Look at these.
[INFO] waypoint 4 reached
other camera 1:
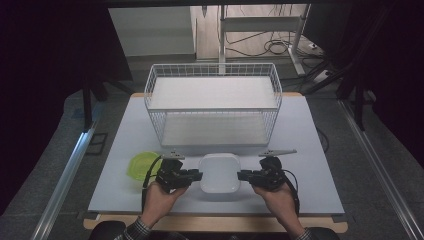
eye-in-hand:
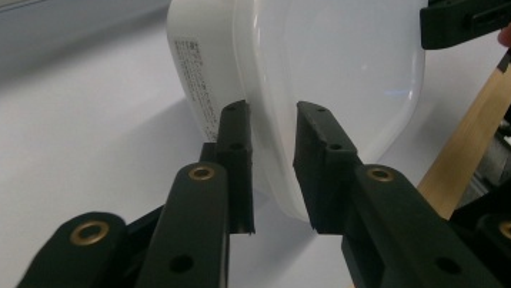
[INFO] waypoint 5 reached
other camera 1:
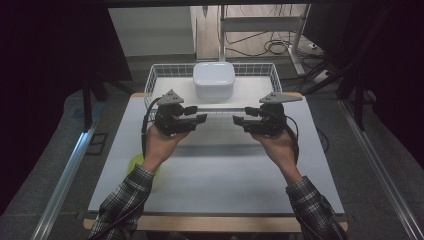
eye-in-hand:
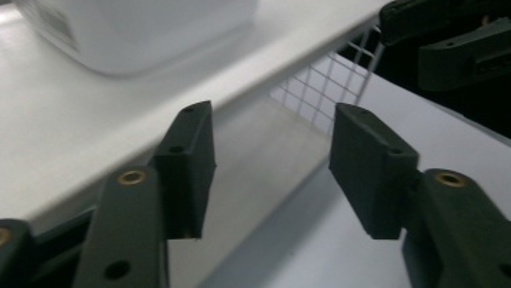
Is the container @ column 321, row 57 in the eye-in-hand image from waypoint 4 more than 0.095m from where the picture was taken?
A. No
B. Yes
B
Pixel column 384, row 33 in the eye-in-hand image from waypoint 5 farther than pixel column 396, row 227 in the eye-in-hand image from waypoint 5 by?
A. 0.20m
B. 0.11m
B
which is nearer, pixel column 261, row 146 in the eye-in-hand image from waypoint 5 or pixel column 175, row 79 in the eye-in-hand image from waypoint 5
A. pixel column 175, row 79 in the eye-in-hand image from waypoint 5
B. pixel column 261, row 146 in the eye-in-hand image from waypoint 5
A
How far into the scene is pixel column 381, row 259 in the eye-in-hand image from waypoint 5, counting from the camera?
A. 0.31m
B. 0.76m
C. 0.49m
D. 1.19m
A
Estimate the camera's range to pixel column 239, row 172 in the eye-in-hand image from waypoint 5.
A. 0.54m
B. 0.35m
B
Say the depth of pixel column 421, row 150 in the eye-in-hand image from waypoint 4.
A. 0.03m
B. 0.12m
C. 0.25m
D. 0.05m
C
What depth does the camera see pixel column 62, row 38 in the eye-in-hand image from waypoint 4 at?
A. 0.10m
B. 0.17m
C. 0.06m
B
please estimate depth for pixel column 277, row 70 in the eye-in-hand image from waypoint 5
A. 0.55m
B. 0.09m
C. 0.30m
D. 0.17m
D
